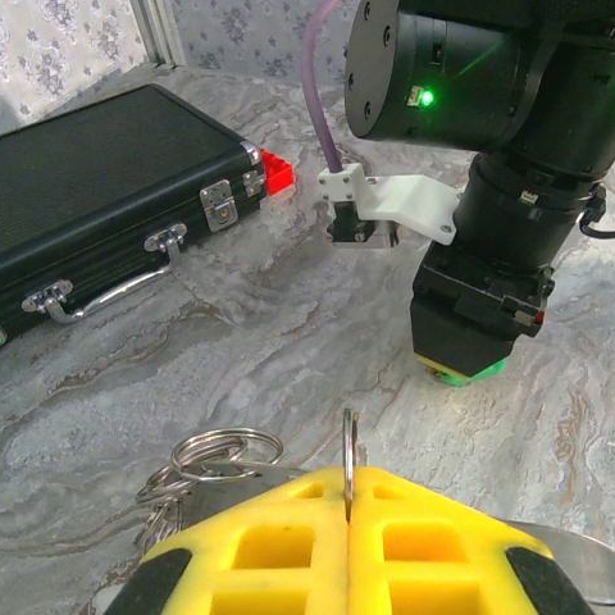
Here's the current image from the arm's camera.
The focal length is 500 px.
If the black case at x=62, y=192 were pushed to the left in the image, would it end up nearer the photo's centre?
=> no
Which side of the gripper, right or left, faces toward the red block at x=277, y=173 in the camera image?
=> left
